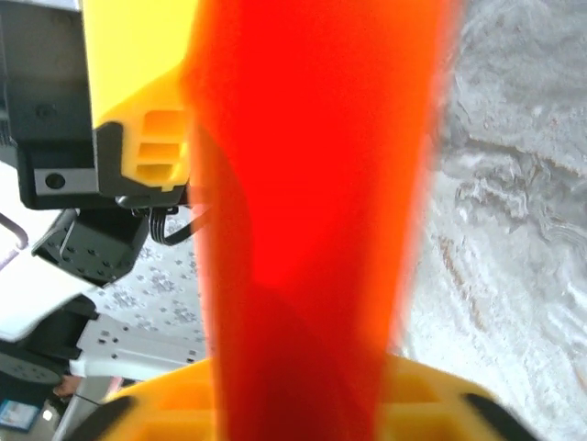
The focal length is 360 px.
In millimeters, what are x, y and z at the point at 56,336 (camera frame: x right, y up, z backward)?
(-262, -127, -389)

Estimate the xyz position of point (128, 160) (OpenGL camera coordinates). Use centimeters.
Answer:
(-4.4, 1.6, -9.4)

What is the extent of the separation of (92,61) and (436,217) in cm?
40.7

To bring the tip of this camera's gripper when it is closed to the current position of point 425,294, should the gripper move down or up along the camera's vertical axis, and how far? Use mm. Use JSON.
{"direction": "down", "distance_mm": 46}

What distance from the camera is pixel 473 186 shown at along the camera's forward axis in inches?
14.86

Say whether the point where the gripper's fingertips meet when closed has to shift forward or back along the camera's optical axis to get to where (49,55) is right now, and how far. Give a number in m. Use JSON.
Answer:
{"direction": "forward", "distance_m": 0.024}

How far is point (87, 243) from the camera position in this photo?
8.89 inches

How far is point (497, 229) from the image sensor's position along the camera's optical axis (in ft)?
1.078

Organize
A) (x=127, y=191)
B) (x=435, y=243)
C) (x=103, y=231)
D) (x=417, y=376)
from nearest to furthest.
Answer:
(x=417, y=376)
(x=127, y=191)
(x=103, y=231)
(x=435, y=243)

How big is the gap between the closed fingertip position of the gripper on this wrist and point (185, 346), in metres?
0.394

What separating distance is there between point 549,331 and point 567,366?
25 millimetres

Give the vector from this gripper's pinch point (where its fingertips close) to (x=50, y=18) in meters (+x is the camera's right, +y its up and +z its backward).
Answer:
(-0.081, 0.101, -0.023)

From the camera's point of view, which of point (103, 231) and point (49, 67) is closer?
point (49, 67)

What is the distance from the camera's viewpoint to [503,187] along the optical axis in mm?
337

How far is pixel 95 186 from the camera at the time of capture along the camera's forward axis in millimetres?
131

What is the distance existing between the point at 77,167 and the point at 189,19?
0.085 m

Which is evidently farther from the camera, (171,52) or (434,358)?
(434,358)

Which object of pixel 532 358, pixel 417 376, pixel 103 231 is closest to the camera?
pixel 417 376

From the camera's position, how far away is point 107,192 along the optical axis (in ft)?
0.353

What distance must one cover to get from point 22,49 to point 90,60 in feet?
0.200

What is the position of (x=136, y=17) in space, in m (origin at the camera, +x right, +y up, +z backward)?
(-0.032, 0.041, -0.071)

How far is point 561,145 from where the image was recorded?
293 millimetres

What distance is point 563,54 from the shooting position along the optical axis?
320mm

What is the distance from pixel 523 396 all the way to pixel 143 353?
0.381 meters

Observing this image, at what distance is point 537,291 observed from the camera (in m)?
0.272

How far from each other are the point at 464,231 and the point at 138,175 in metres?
0.347
